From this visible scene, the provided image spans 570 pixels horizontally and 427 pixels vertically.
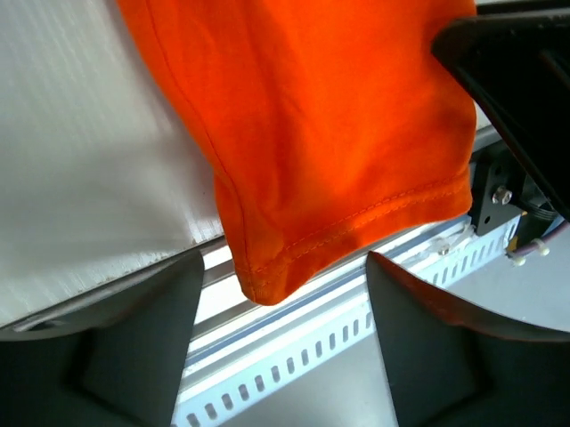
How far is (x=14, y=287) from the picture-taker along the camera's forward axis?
0.131 meters

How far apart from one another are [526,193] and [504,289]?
0.159m

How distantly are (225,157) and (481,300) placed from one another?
1.119ft

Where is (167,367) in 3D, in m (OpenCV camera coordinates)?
(-0.035, 0.047, 0.110)

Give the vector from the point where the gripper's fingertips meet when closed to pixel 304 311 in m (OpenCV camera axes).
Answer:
(0.017, 0.040, 0.066)

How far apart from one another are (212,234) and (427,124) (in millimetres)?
107

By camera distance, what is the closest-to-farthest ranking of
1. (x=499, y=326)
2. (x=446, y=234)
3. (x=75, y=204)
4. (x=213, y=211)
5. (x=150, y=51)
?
1. (x=499, y=326)
2. (x=150, y=51)
3. (x=75, y=204)
4. (x=213, y=211)
5. (x=446, y=234)

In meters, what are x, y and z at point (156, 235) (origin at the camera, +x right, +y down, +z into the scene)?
(-0.052, 0.007, 0.149)

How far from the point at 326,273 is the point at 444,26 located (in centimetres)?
13.8

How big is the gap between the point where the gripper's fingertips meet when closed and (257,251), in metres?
0.022

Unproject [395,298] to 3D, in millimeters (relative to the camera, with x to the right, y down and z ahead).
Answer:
(37, 25, 111)

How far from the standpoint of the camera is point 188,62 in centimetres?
10.7

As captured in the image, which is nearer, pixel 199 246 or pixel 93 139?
pixel 93 139

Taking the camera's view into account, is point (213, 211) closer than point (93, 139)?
No

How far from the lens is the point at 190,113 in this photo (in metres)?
0.111

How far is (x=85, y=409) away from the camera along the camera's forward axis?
70mm

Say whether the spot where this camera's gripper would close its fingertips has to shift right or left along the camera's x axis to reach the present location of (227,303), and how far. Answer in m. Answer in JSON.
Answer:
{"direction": "left", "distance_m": 0.025}

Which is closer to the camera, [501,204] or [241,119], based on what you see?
[241,119]

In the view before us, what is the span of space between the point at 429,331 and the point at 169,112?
0.111 meters

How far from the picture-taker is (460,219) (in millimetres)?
260

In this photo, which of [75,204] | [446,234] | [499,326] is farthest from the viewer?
[446,234]

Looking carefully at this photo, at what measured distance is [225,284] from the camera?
0.581 ft

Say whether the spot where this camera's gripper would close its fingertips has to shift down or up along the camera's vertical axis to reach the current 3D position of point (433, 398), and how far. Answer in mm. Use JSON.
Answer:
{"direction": "down", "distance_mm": 26}

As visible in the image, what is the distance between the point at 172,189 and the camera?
143mm

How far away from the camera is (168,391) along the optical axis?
11.0 cm

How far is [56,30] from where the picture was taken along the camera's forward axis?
4.08 inches

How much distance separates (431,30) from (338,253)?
0.303 ft
